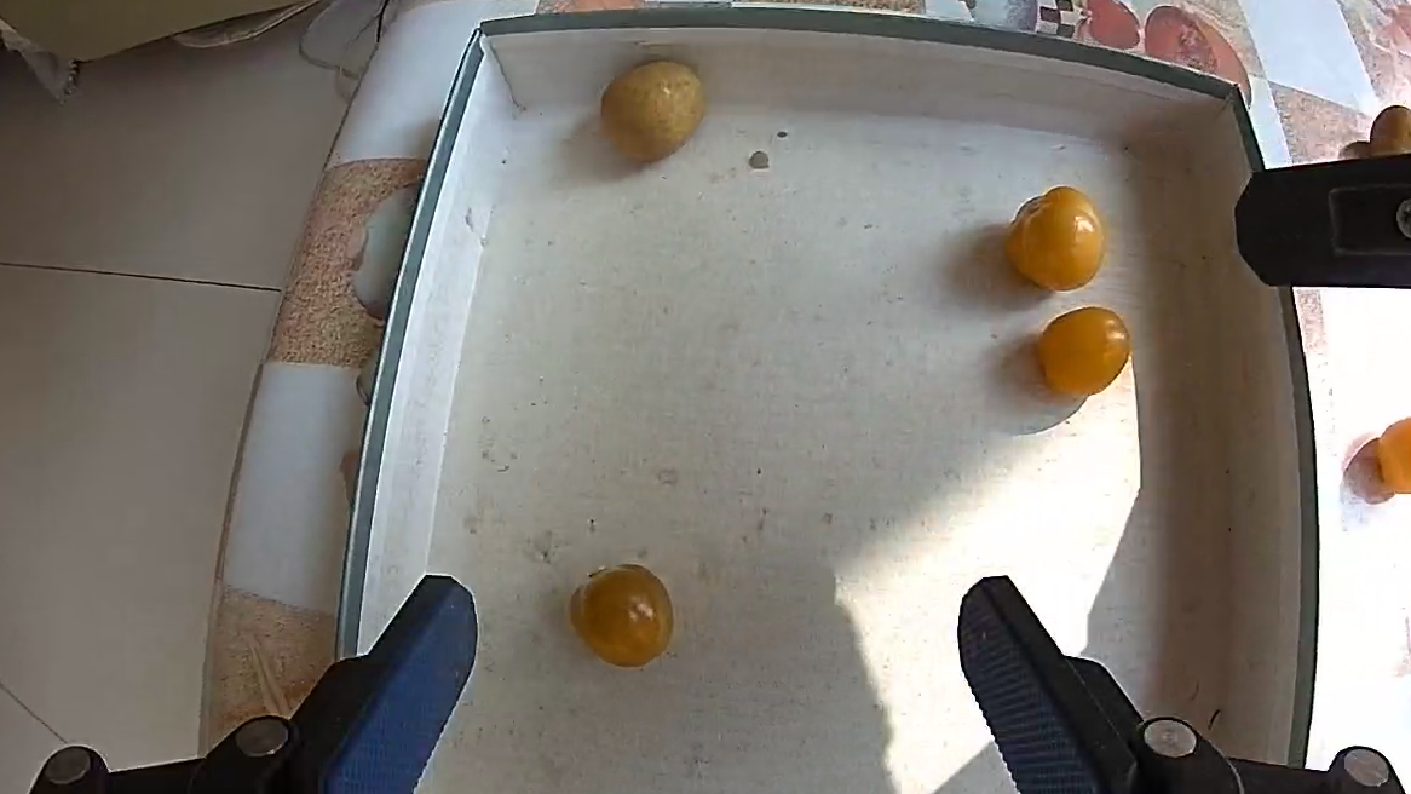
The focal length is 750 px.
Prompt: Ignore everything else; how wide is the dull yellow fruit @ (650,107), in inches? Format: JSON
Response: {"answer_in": 1.1}

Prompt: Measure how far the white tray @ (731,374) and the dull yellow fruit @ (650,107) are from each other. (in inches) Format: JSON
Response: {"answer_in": 2.7}

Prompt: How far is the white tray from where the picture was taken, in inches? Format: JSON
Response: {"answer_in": 7.0}

